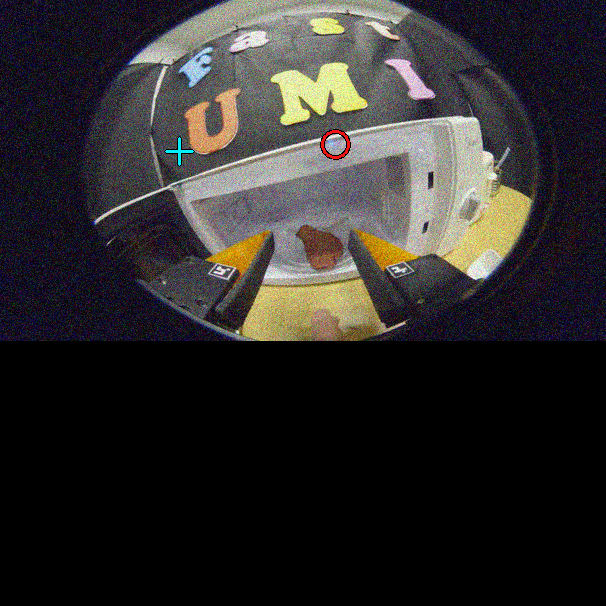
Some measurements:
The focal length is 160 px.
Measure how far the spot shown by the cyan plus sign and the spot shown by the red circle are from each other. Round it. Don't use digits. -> eighty-one centimetres
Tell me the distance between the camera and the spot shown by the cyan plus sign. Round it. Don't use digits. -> fifty-seven centimetres
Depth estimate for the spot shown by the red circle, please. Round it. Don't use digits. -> thirteen centimetres
